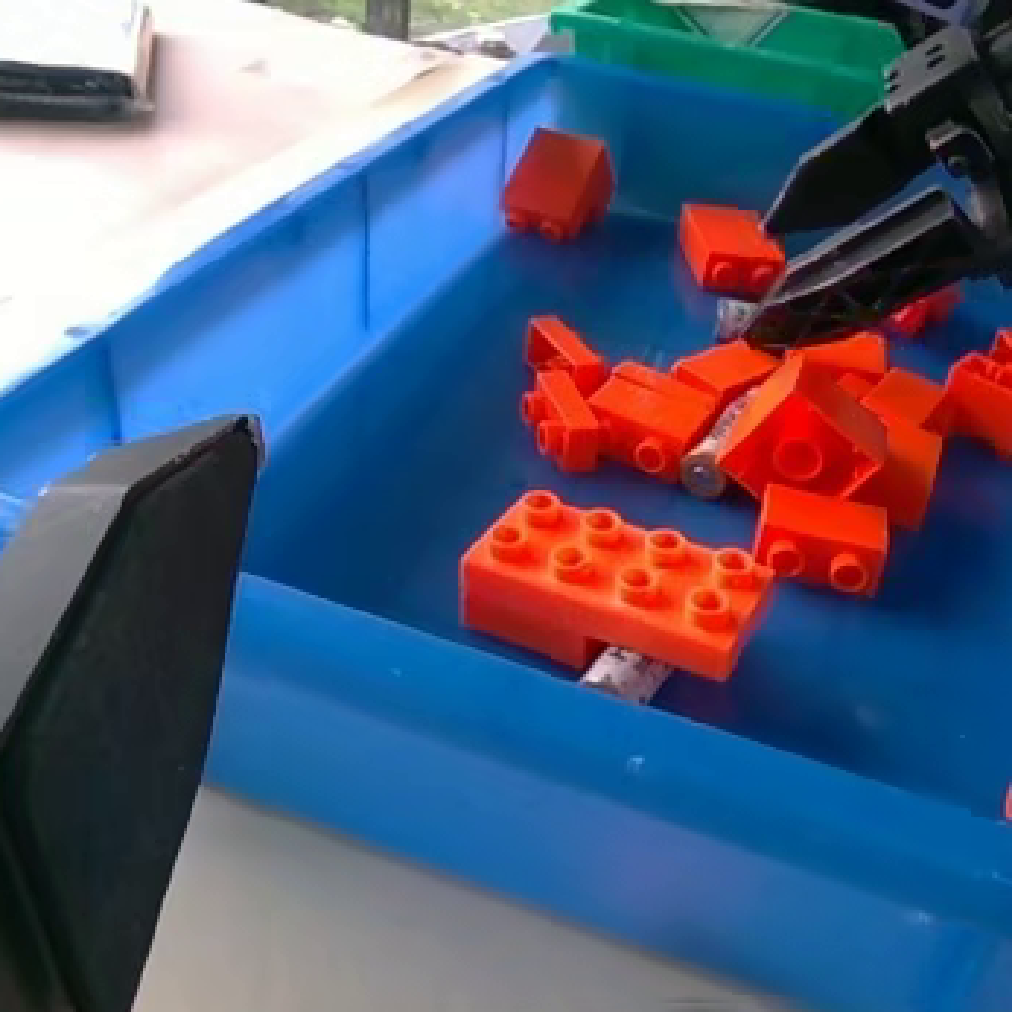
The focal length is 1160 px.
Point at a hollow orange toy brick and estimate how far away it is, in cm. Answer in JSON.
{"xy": [561, 578], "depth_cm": 23.5}
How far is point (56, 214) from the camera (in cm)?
41.8
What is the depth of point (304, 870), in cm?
19.9
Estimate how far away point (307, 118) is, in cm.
53.2
